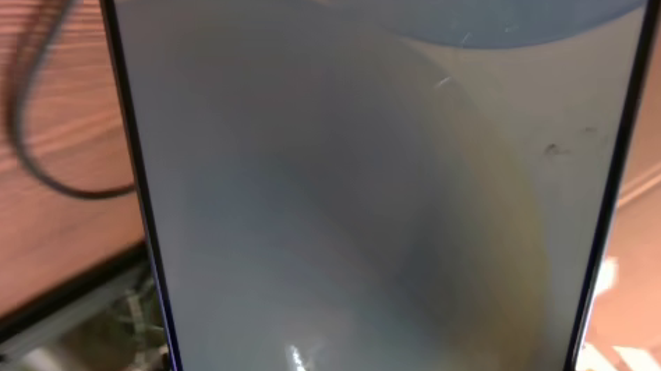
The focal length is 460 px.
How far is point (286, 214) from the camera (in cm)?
7.2
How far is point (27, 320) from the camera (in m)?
0.353
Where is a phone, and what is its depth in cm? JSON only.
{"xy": [381, 117], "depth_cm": 6.6}
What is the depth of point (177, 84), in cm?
6.5
